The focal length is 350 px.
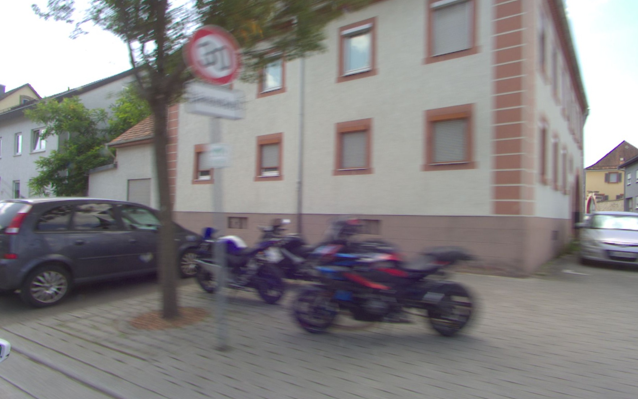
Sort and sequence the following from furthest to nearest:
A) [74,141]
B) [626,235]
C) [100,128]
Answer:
[100,128] → [74,141] → [626,235]

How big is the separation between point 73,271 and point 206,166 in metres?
8.06

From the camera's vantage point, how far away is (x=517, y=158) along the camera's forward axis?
7602 mm

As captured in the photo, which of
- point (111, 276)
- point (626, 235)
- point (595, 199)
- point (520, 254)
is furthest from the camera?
point (595, 199)

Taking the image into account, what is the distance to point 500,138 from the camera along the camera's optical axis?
7.79 metres

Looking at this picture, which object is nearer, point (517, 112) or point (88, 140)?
point (517, 112)

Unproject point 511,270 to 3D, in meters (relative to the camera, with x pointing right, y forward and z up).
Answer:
(4.15, 7.57, -1.46)

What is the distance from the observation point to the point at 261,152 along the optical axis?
1181cm

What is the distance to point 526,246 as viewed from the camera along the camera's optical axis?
744 cm

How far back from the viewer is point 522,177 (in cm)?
753

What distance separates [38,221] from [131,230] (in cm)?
144

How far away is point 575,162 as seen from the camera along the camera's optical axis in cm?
1540

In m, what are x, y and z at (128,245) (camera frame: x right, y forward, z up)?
(-3.42, 6.42, -0.80)

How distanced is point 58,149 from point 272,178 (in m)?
15.8

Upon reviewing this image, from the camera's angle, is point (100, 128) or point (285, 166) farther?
point (100, 128)

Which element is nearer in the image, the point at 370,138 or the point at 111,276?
the point at 111,276

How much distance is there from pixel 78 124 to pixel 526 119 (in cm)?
1963

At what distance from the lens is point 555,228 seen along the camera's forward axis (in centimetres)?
1045

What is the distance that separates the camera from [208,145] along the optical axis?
13293mm

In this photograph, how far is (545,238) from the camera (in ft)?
30.1

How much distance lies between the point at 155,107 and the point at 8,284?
10.4 ft

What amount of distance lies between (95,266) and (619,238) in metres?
11.7

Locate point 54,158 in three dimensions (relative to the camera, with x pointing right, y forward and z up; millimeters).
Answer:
(-12649, 17214, 1872)
